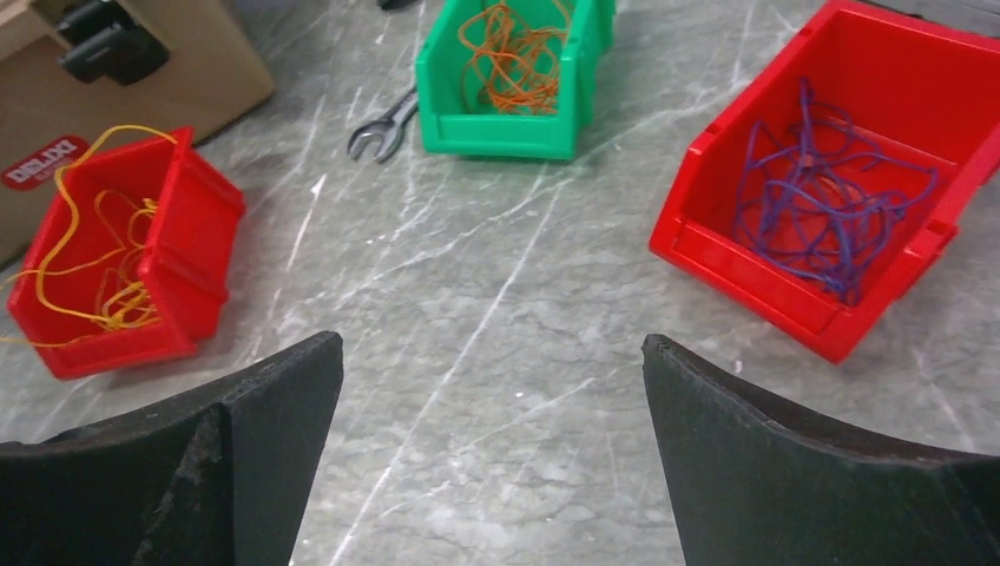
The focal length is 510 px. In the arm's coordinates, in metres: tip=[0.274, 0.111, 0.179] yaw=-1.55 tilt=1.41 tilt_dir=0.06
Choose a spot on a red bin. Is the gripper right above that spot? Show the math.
Red bin: at (907, 71)
Where the gripper would land: (578, 459)
Error right in the picture ≈ 0.214 m
Error up in the picture ≈ 0.196 m
Picture right, in the arm's axes = (cos(yaw), sin(yaw)) = (cos(-1.55), sin(-1.55)) = (0.021, -1.000)
Picture up, in the arm's axes = (-sin(yaw), cos(yaw)) = (1.000, 0.021)
Move = error right · picture right + error up · picture up = 0.214 · (0.021, -1.000) + 0.196 · (1.000, 0.021) = (0.200, -0.210) m
New position = tip + move = (0.274, 0.111) + (0.200, -0.210) = (0.474, -0.099) m
Distance to move = √(0.200² + (-0.210)²) = 0.290 m
Lined up (within 0.02 m)? 0.290 ≥ 0.02, so no
